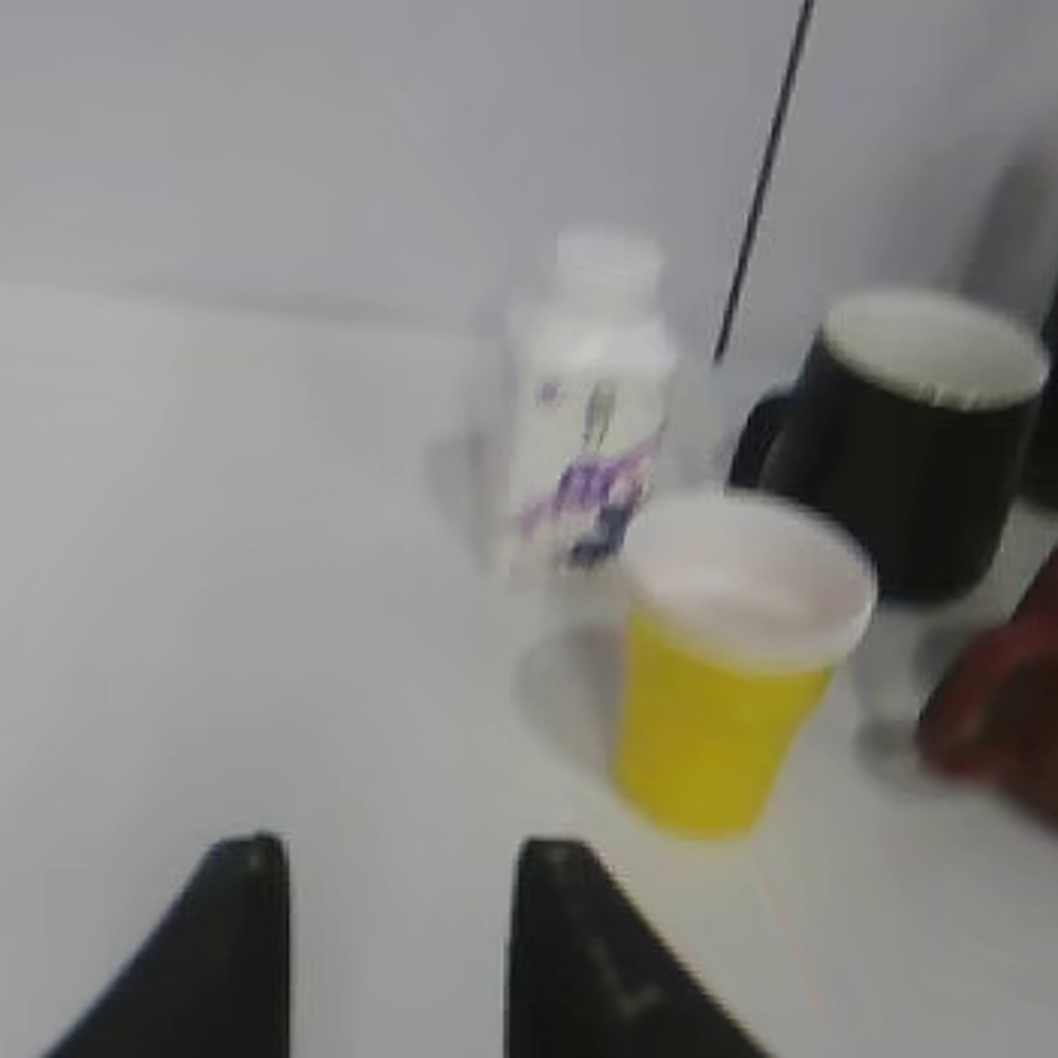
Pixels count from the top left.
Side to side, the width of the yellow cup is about 59 millimeters.
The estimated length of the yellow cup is 103 millimeters.
